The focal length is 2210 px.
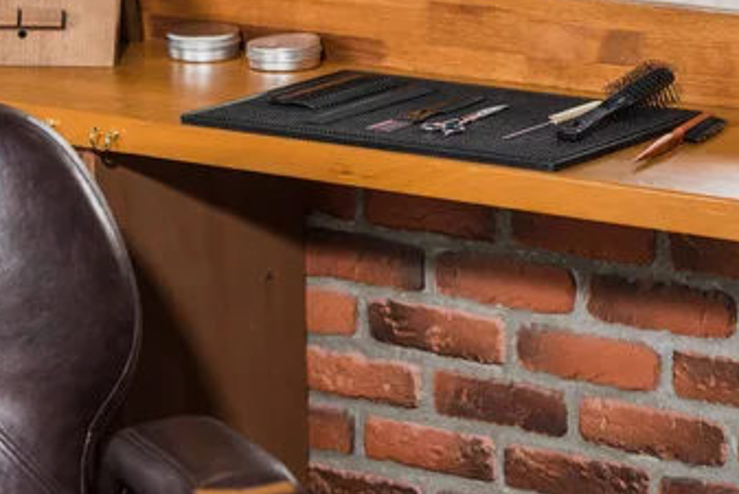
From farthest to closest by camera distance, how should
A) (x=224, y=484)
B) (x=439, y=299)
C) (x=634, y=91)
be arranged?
(x=439, y=299) > (x=634, y=91) > (x=224, y=484)

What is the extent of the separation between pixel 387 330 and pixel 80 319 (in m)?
0.90

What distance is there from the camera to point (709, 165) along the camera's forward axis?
96.8 inches

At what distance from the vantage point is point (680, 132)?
8.41 ft

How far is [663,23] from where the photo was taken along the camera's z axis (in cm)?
277

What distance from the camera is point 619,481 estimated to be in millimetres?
3025

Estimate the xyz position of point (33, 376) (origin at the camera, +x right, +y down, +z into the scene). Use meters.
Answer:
(-0.35, 0.14, 2.32)

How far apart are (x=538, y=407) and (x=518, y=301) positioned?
15cm

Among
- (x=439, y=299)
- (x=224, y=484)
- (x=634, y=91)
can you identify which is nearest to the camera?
(x=224, y=484)

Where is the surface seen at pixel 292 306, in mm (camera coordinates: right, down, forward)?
(-110, 85, 3162)

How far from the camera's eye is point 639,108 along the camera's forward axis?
2682 millimetres

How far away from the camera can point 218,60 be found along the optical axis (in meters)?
3.03

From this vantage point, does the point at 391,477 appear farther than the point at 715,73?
Yes

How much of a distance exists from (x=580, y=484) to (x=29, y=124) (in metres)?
1.07

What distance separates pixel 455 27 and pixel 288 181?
345mm

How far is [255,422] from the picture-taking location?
10.2 feet

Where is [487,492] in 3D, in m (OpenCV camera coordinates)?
(0.17, 0.35, 3.15)

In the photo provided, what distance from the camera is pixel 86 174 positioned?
2.37 m

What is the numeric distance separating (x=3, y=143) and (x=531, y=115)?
0.69 m

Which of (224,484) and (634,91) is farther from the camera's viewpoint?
(634,91)

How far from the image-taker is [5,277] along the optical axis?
232 cm

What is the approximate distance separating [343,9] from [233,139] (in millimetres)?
452
